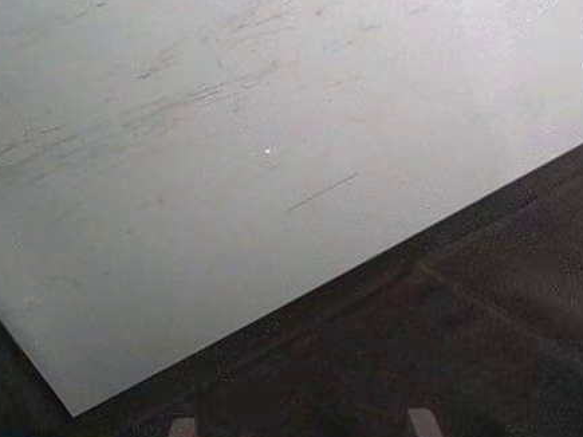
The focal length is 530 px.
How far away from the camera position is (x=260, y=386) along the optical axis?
14.52 inches

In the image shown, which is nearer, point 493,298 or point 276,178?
point 493,298

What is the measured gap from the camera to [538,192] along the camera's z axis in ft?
1.47

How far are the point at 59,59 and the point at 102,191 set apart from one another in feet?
0.53

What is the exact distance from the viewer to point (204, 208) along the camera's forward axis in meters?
0.71

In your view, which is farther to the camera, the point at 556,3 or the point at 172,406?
the point at 556,3

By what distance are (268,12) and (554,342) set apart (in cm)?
51.6

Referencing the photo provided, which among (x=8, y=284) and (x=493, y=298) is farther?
(x=8, y=284)

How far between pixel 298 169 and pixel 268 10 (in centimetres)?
21.2

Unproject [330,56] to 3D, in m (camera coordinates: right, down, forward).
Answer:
(0.052, -0.216, 0.711)

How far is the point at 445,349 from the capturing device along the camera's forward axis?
0.34 meters

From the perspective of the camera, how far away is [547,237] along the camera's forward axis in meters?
0.40

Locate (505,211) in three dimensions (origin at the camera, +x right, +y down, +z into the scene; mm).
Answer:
(179, -6, 443)

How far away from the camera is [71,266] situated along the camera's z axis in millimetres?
672

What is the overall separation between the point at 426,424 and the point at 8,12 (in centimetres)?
60.3

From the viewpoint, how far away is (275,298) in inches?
31.11

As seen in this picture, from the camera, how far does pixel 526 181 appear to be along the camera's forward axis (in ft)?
1.54

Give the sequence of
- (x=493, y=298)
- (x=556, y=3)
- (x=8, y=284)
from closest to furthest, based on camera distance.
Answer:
(x=493, y=298)
(x=8, y=284)
(x=556, y=3)

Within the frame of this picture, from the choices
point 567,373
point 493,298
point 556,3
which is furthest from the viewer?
point 556,3

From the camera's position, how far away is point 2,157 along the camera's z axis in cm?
60.8

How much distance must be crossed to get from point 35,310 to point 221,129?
33.6 cm

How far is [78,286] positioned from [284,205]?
29.7cm

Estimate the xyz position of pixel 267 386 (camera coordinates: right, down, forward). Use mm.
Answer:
(-17, 117, 367)
